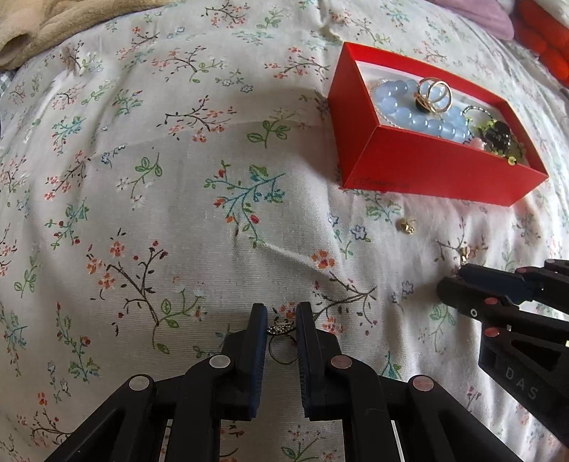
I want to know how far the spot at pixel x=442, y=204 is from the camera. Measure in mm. Estimated at 166 mm.
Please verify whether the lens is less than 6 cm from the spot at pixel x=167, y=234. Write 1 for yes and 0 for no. 0
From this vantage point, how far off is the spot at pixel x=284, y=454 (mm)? 95 mm.
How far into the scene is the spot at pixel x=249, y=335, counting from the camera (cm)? Estimated at 9.3 cm.
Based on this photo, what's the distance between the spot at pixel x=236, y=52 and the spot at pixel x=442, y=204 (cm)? Best guess: 22.1 cm.
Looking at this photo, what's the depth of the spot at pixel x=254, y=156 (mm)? That's 153 mm.
